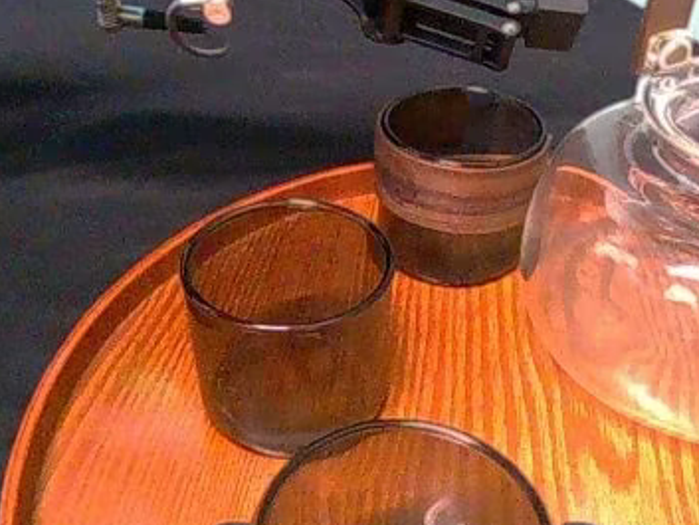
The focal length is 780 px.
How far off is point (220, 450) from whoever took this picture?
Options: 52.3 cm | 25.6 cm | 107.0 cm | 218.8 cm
25.6 cm
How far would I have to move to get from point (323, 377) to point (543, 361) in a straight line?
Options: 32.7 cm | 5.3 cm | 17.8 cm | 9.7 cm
9.7 cm
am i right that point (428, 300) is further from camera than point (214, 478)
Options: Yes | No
Yes
